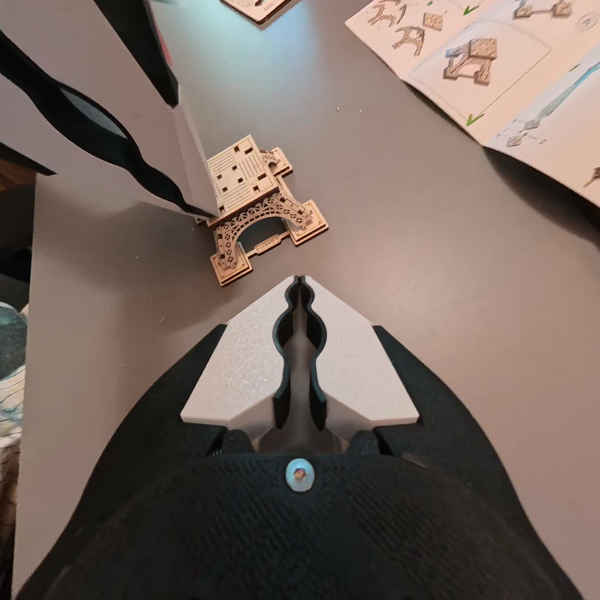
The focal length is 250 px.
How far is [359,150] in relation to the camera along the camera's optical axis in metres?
0.183

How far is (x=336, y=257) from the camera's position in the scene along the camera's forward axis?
0.538 ft

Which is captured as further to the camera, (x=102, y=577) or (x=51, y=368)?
(x=51, y=368)

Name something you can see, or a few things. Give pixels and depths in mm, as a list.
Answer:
- flat wooden parts board (263, 9): 251 mm
- grey table (406, 308): 145 mm
- printed instruction sheet (487, 65): 161 mm

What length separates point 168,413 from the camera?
0.211 ft

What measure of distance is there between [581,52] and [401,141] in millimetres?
95

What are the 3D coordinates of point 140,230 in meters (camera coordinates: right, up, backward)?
(-0.133, 0.058, -0.210)

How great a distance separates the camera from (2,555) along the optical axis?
18.8 centimetres

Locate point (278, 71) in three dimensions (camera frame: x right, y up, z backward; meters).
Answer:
(-0.020, 0.206, -0.226)

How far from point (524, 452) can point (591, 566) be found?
0.137 feet

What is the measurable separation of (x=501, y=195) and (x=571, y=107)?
1.80 inches

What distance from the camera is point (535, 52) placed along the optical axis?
5.84 inches

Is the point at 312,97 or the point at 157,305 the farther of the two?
the point at 312,97

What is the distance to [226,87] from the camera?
0.775ft

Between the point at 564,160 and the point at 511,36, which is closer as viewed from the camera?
the point at 564,160

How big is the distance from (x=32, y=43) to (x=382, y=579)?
5.48 inches

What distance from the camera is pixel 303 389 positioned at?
146 mm

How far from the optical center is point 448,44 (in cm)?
18.0
